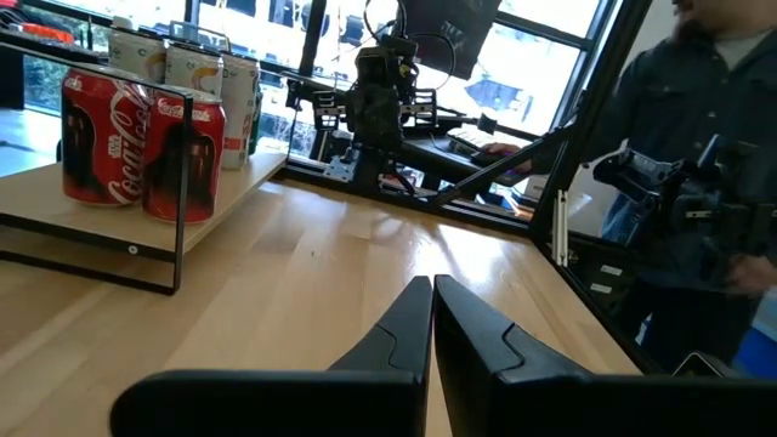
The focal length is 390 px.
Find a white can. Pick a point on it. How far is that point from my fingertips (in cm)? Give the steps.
Where the fingertips would meet: at (428, 291), depth ≈ 11.0 cm
White can: at (240, 66), depth ≈ 50.9 cm
Forward = object depth - fingertip depth = 50.9 - 11.0 = 39.9 cm
Right of the fingertips ≈ -20.7 cm
Down from the fingertips ≈ -22.3 cm
Distance = sqrt(forward^2 + right^2 + down^2) = sqrt(39.9^2 + (-20.7)^2 + (-22.3)^2) = 50.2 cm
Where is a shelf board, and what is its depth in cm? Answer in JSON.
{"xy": [33, 200], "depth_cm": 35.1}
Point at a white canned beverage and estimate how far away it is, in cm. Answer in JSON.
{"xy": [139, 52], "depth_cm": 41.0}
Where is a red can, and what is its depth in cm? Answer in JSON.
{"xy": [165, 147], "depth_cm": 34.2}
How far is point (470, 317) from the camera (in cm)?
7.8
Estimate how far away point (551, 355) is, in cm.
6.3
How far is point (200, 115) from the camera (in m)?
0.345
